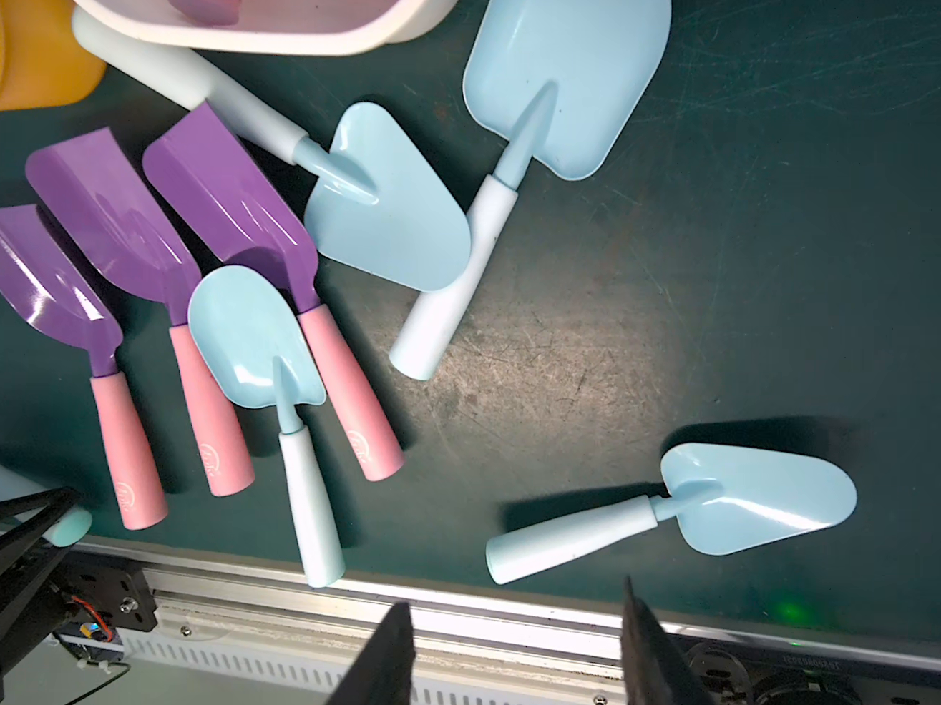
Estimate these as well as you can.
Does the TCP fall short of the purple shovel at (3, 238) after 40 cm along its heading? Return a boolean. false
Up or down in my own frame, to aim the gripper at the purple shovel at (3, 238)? up
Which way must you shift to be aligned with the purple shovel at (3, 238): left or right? left
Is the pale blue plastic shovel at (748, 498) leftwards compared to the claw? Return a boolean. false
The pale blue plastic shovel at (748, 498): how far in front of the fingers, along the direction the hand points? 14.0 cm
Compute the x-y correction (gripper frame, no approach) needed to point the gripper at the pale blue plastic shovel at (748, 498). right 12.7 cm, down 8.6 cm
